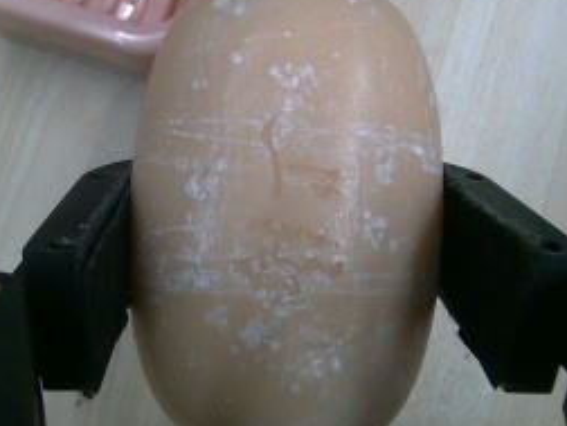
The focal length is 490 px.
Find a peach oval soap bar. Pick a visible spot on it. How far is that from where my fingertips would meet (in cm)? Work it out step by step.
Where the fingertips would meet: at (278, 197), depth ≈ 11.4 cm
Peach oval soap bar: at (286, 181), depth ≈ 7.2 cm
Forward = object depth - fingertip depth = 7.2 - 11.4 = -4.2 cm
Right of the fingertips ≈ -0.2 cm
Down from the fingertips ≈ -0.5 cm
Straight-line distance = √(forward² + right² + down²) = √((-4.2)² + (-0.2)² + (-0.5)²) = 4.2 cm
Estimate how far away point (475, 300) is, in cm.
7.9
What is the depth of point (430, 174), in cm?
8.1
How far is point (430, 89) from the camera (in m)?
0.085
